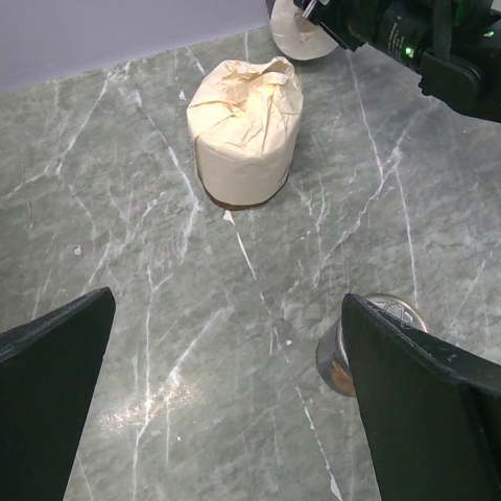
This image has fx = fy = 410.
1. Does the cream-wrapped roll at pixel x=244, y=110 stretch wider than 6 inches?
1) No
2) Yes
1
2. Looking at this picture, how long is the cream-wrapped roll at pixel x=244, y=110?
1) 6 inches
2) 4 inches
1
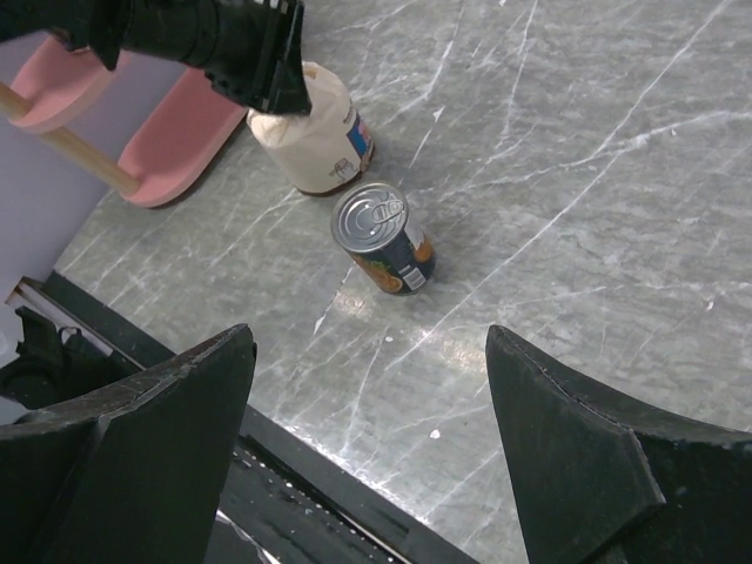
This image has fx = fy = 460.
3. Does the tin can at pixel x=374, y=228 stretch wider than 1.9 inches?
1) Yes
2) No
1
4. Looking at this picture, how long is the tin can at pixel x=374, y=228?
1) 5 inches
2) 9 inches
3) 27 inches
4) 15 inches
1
